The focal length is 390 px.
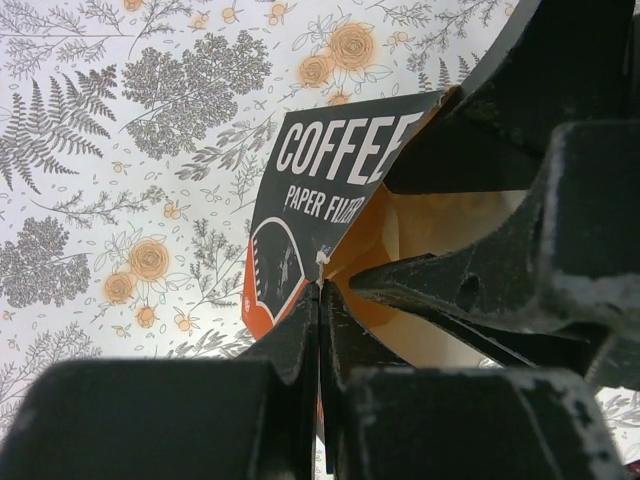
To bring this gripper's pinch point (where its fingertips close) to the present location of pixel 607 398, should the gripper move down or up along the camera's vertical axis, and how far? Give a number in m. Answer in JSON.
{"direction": "down", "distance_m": 0.130}

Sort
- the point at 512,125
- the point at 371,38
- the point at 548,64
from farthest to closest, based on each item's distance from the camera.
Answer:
the point at 371,38 → the point at 512,125 → the point at 548,64

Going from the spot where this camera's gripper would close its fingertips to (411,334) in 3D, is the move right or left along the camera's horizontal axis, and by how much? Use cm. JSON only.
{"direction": "right", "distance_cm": 4.1}

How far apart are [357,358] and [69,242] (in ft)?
1.295

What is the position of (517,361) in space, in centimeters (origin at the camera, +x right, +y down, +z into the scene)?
(5.8, 3.6, 11.8)

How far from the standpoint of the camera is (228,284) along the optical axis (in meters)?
0.375

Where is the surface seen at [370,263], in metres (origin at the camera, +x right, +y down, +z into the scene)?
(0.019, 0.009, 0.164)

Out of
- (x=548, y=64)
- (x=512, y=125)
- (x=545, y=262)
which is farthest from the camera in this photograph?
(x=512, y=125)

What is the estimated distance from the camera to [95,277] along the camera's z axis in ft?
1.242

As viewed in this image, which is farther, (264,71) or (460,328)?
(264,71)

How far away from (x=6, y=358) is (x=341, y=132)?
42.1cm

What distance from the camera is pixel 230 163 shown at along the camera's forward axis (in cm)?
37.2

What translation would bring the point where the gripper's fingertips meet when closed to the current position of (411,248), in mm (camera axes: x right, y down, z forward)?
(40, -16, 23)

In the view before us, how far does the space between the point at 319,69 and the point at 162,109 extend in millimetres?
155

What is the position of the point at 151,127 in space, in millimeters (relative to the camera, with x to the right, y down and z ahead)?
(-167, -109, 373)

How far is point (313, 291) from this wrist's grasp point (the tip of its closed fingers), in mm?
16

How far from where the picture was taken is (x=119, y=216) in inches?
14.82

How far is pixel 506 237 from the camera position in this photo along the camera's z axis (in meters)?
0.071

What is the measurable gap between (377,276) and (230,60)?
31.8 centimetres

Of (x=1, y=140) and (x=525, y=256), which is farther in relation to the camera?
(x=1, y=140)

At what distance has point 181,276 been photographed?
37.6 centimetres

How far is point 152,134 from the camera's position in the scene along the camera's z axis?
374mm

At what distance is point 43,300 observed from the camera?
38.1cm

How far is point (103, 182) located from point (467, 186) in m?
0.354

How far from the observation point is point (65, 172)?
377mm

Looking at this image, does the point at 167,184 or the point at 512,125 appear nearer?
the point at 512,125

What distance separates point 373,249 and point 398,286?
0.048 metres
